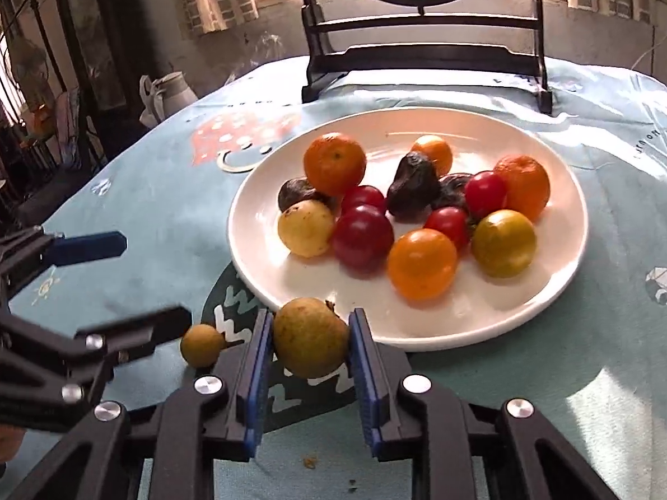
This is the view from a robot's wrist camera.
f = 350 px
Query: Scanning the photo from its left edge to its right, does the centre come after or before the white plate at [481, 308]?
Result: Before
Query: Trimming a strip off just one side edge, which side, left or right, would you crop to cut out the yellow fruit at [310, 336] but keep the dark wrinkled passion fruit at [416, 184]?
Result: Left
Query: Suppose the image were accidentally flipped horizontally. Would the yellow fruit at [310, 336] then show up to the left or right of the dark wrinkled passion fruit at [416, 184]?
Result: Right
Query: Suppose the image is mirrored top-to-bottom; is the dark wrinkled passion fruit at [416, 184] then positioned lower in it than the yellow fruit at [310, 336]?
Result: Yes
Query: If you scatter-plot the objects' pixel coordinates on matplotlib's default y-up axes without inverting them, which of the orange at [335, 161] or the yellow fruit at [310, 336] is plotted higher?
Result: The yellow fruit
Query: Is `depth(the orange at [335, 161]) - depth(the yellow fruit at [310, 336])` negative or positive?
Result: Positive
